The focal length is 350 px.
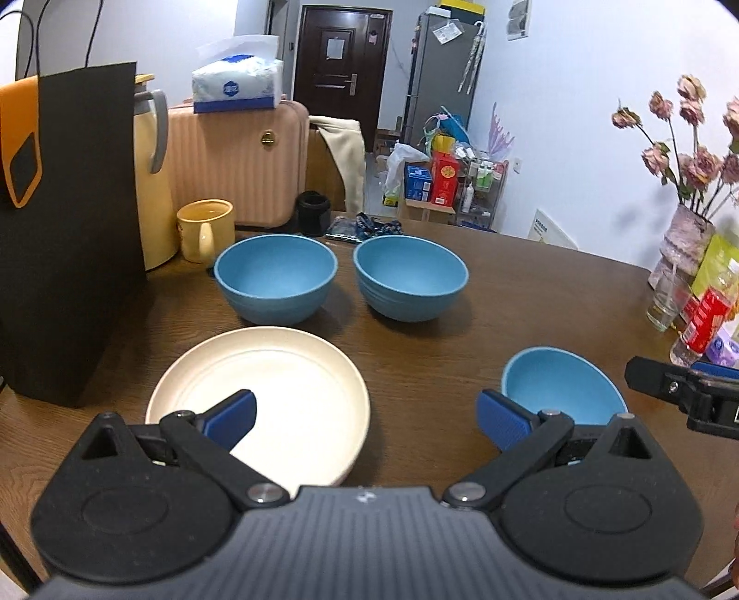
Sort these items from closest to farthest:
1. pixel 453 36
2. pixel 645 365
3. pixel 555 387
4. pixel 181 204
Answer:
pixel 645 365
pixel 555 387
pixel 181 204
pixel 453 36

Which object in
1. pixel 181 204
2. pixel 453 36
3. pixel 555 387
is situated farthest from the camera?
pixel 453 36

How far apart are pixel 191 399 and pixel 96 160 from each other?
0.943 feet

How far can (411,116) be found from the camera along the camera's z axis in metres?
2.808

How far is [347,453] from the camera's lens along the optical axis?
0.273 meters

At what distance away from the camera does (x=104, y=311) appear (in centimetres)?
34.0

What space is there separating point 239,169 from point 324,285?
325 millimetres

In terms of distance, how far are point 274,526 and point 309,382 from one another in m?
0.296

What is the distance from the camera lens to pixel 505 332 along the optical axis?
46.8 centimetres

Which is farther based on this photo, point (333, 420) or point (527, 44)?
point (527, 44)

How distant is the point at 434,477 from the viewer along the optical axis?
11.17 inches

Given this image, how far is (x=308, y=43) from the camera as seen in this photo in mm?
3656

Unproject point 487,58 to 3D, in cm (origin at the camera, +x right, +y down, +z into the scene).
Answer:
(100.7, -211.1, 223.5)

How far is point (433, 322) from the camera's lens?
46.5 cm

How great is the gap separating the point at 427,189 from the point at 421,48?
161.1 cm

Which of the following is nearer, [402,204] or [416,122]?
[402,204]

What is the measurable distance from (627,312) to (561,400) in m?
0.401

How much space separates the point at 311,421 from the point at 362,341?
5.39 inches

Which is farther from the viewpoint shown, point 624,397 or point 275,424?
point 624,397

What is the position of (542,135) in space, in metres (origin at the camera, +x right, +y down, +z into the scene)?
(0.928, -0.918, 1.508)

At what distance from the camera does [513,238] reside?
0.746 meters

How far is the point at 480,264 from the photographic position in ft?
2.034

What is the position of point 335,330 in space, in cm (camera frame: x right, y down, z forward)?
(-4.2, 2.8, 43.1)
